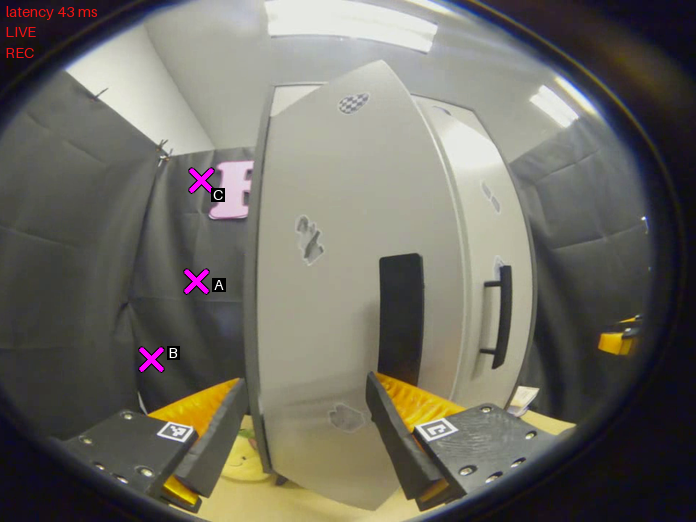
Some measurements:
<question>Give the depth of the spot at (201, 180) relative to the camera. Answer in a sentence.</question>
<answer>The spot at (201, 180) has a depth from the camera of 98.8 cm.</answer>
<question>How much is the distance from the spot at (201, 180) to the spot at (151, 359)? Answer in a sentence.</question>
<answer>The vector from the spot at (201, 180) to the spot at (151, 359) has a length of 107.7 cm.</answer>
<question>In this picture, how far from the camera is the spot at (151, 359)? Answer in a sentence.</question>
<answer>The z-distance from the camera to the spot at (151, 359) is 67.5 cm.</answer>
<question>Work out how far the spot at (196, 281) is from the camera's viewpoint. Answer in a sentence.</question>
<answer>The spot at (196, 281) lies at roughly 87.1 cm from the camera.</answer>
